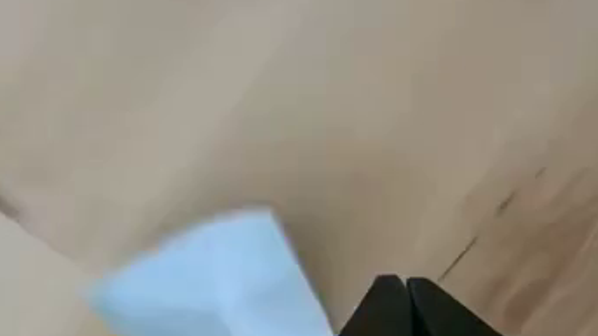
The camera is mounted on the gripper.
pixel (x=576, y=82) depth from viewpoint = 18.8 cm
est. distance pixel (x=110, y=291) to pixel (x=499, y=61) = 15.4 cm
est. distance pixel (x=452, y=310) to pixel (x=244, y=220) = 11.6 cm
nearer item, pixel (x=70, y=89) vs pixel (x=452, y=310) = pixel (x=452, y=310)
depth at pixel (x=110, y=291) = 19.7 cm
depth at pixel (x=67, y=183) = 19.8 cm
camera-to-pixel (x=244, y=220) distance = 19.3 cm
